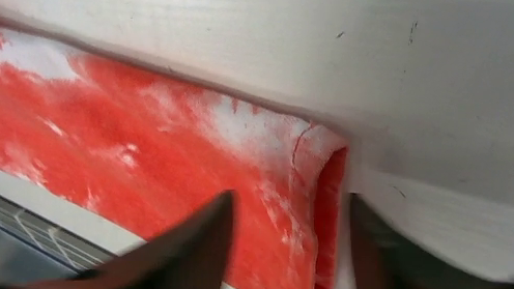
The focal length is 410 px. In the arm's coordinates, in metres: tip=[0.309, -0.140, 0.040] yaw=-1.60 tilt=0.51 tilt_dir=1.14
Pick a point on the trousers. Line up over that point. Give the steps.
Trousers: at (184, 153)
Where the gripper would land: (304, 187)
Offset right in the image ≈ -0.071 m
Offset up in the image ≈ -0.016 m, after correcting for the viewing angle (in raw pixels, the point is above the landing spot)
Image right, in the arm's axes = (cos(yaw), sin(yaw)) = (cos(-1.60), sin(-1.60)) = (-0.029, -1.000)
Image up, in the arm's axes = (-sin(yaw), cos(yaw)) = (1.000, -0.029)
Move = offset right · image right + offset up · image up = -0.071 · (-0.029, -1.000) + (-0.016) · (1.000, -0.029) = (-0.014, 0.071) m
Goal = tip + move = (0.309, -0.140) + (-0.014, 0.071) = (0.295, -0.069) m
Length of the move = √((-0.014)² + 0.071²) = 0.072 m
Lined up already (within 0.02 m)? 0.072 ≥ 0.02, so no
